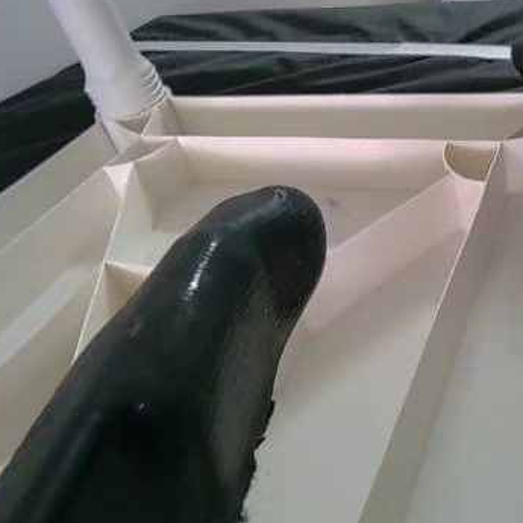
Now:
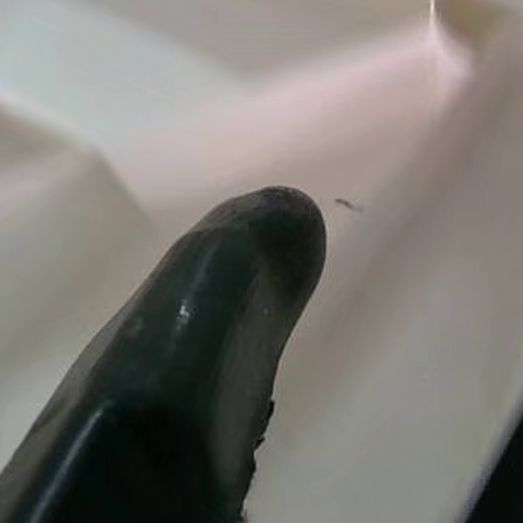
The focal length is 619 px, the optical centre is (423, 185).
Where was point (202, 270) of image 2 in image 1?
on the gripper
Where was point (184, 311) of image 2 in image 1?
on the gripper
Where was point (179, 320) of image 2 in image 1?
on the gripper
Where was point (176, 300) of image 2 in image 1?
on the gripper
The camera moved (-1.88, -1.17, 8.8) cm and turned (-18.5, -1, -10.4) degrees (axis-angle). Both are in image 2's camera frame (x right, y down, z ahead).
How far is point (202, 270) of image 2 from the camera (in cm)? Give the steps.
In image 1: it moves with the camera, so can't triangulate
Depth by eye ≈ 6.7 cm
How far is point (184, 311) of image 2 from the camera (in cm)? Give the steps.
In image 1: it moves with the camera, so can't triangulate
Depth by eye ≈ 6.2 cm
